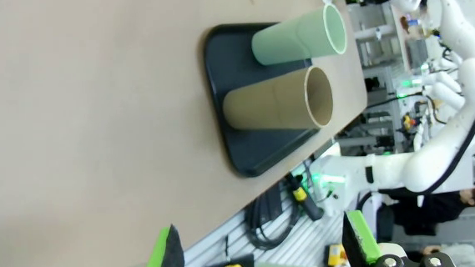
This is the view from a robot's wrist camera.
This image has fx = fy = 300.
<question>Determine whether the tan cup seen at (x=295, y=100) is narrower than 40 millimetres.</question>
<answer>no</answer>
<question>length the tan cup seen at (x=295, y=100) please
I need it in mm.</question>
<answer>169 millimetres</answer>
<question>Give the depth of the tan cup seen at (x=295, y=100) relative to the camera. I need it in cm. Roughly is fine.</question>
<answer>38 centimetres</answer>
